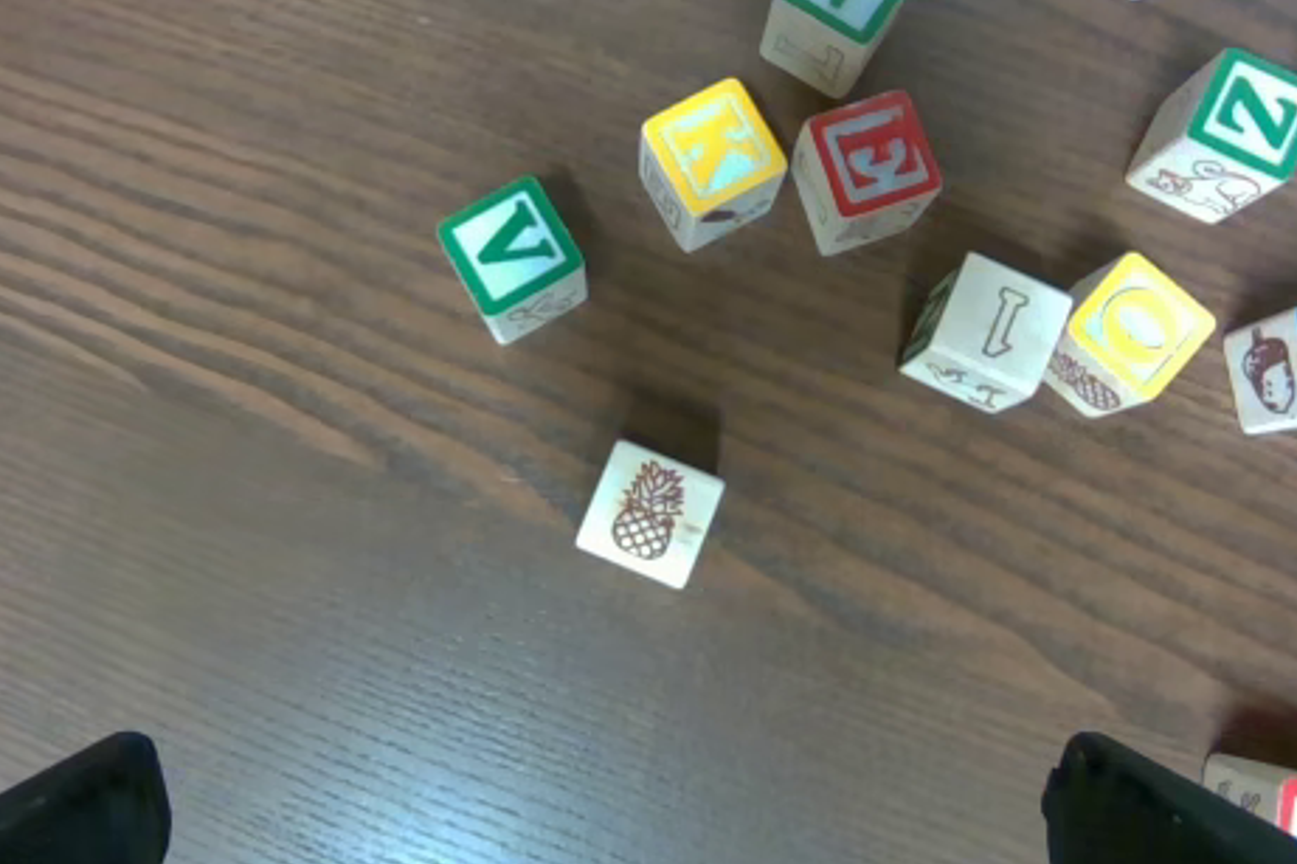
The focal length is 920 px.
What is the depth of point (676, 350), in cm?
26.8
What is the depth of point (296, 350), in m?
0.270
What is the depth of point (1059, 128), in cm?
27.3
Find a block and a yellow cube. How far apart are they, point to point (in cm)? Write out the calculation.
Block: at (713, 159), depth ≈ 24.2 cm
Yellow cube: at (1138, 327), depth ≈ 23.5 cm
Offset across the image ≈ 11.9 cm
Depth offset = 24.2 - 23.5 = 0.7 cm
Straight-line distance = sqrt(offset across the image^2 + depth offset^2) = sqrt(11.9^2 + 0.7^2) = 11.9 cm
